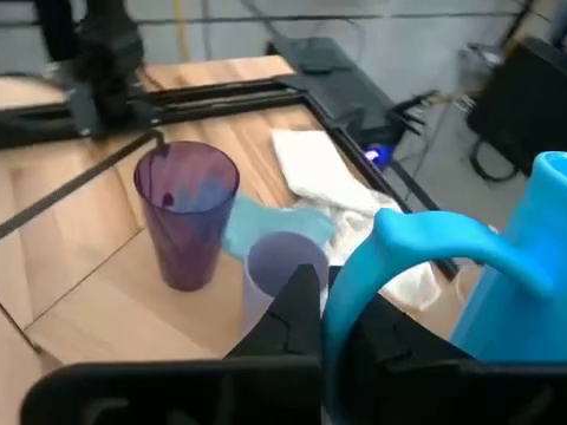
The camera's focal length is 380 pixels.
[request] What's the distance from my viewpoint to point (297, 151)? Tell me briefly.
[reply] Depth: 687 mm.
[request] Between point (344, 159) and point (147, 334), how far is it? Tell me briefly.
[reply] 463 mm or so.
[request] How much distance lies between point (456, 103) and point (38, 183), point to point? Tell me briefly.
[reply] About 2757 mm.
[request] Compute the depth of point (336, 78) in camera coordinates. Answer in a sentence.
[reply] It's roughly 1241 mm from the lens.
